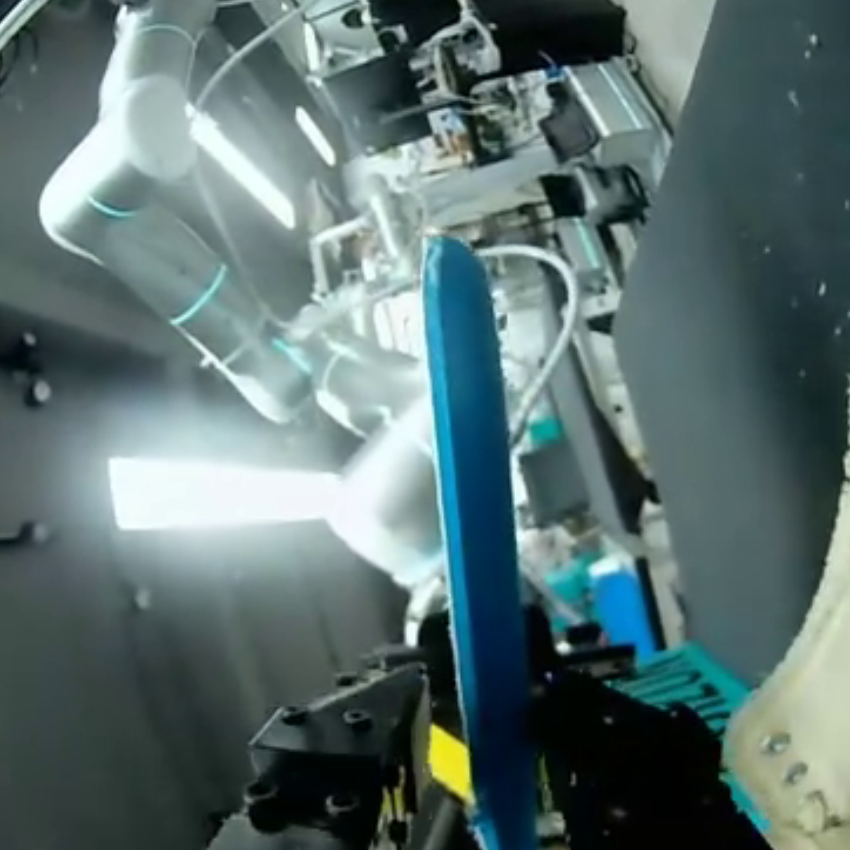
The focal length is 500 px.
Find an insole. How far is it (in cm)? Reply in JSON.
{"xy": [463, 506], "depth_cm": 7.9}
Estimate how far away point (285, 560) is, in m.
3.83
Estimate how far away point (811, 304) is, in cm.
17.4
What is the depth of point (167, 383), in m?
2.77
